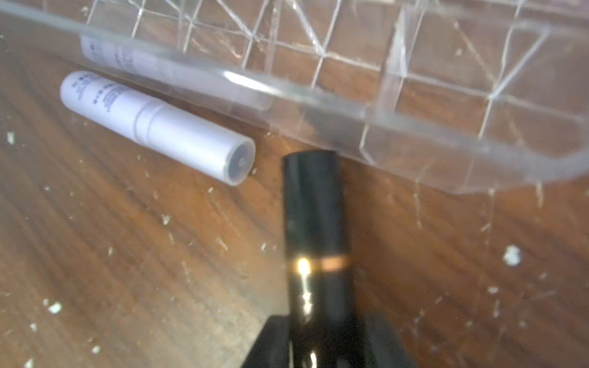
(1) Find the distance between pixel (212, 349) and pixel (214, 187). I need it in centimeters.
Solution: 5.5
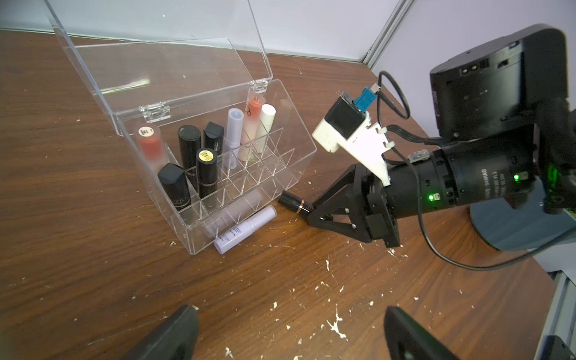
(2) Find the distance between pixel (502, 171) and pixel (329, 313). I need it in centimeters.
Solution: 20.8
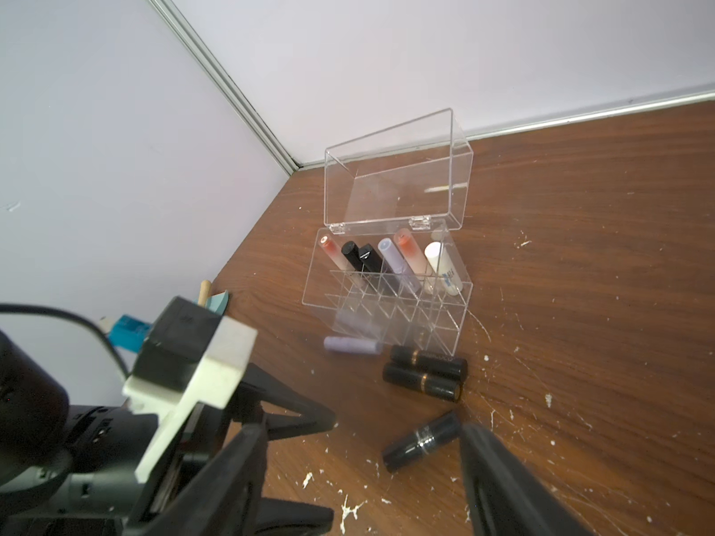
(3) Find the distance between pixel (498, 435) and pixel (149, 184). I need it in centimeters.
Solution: 77.0
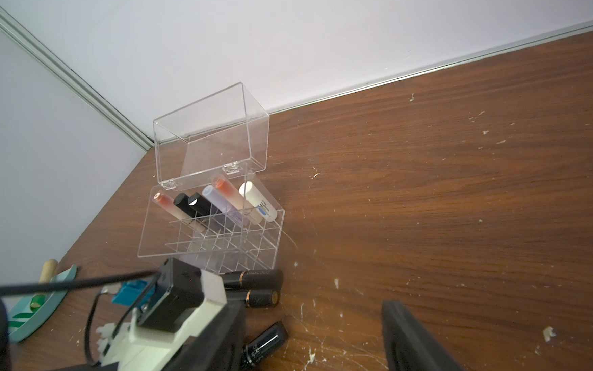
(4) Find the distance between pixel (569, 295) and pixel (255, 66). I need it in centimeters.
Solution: 55.7
